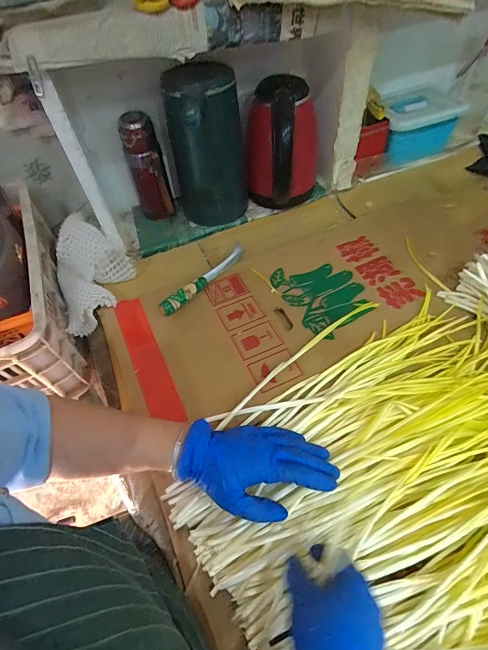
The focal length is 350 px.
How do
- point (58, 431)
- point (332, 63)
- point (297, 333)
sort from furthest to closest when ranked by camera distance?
point (332, 63) > point (297, 333) > point (58, 431)

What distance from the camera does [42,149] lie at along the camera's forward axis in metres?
0.619

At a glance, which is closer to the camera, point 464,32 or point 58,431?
point 58,431

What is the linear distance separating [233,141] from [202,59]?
0.511 feet

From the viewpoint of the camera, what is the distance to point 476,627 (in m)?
0.314

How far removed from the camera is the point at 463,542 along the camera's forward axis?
34.6cm

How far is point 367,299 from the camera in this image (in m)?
0.576

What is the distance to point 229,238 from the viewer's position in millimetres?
701

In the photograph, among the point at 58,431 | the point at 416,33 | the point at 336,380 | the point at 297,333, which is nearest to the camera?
the point at 58,431

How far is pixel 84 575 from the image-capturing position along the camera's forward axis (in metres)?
0.180

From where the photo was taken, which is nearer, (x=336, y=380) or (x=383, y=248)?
(x=336, y=380)

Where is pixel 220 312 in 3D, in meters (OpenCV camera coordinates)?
(-0.040, -0.021, 0.572)

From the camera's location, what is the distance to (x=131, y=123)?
58.0cm

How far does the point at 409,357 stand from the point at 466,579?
0.262m

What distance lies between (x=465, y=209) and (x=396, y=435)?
0.555 m

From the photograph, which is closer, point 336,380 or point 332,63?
point 336,380

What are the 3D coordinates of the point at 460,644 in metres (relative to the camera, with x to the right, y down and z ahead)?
(0.193, 0.284, 0.306)

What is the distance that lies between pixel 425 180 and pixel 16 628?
94.8 cm

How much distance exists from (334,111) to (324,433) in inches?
23.31

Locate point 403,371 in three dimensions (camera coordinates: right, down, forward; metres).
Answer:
(0.224, 0.066, 0.486)

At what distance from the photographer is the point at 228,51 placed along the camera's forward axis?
0.523 meters

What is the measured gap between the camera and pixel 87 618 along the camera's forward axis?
0.165m

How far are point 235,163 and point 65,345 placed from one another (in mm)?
449
